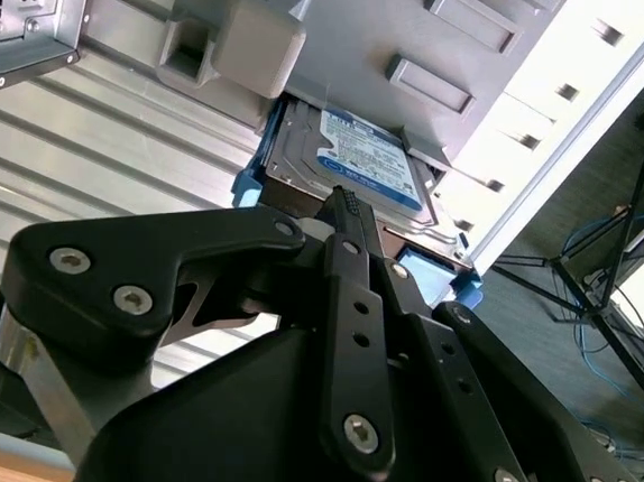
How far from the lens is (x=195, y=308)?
0.098 meters

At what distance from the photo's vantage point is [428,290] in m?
0.200

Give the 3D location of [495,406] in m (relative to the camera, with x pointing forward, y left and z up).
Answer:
(0.098, -0.038, -0.037)

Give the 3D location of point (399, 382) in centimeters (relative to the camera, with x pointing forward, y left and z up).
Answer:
(8.8, -1.5, -2.8)

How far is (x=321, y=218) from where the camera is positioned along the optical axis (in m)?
0.154

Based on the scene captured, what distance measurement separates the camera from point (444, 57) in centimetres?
29.1

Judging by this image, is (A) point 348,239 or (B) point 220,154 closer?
(A) point 348,239

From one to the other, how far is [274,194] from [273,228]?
71mm

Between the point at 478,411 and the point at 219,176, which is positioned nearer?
the point at 478,411

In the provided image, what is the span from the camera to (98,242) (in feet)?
0.262

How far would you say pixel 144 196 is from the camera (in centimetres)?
35.5

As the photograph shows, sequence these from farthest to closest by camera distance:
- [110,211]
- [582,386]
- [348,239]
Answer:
[582,386] > [110,211] > [348,239]

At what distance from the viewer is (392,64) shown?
11.45 inches

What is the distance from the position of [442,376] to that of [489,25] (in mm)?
259

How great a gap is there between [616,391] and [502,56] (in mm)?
1774

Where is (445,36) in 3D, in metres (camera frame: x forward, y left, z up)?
(0.285, -0.079, 0.131)

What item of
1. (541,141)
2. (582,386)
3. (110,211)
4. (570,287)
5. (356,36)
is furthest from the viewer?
(582,386)

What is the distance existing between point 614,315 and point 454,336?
123.0 cm

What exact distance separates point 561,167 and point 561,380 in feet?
5.047

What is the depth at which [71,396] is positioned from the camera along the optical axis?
65 millimetres

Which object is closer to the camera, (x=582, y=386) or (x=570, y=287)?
(x=570, y=287)

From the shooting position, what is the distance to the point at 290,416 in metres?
0.069

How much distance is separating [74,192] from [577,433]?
1.230 ft
